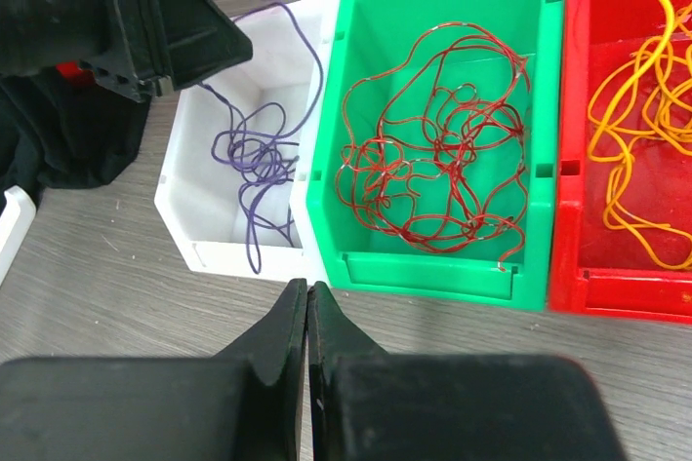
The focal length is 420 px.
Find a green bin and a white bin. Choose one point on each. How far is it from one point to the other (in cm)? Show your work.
Green bin: at (432, 273), depth ≈ 22.9 cm
White bin: at (198, 210), depth ≈ 31.7 cm
Offset across the image ≈ 15.6 cm
Depth offset = 31.7 − 22.9 = 8.8 cm
Distance = √(offset across the image² + depth offset²) = √(15.6² + 8.8²) = 17.9 cm
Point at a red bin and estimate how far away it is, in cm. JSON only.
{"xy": [647, 292], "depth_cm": 18.5}
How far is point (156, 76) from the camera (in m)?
0.203
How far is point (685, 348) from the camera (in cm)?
20.6
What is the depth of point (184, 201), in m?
0.304
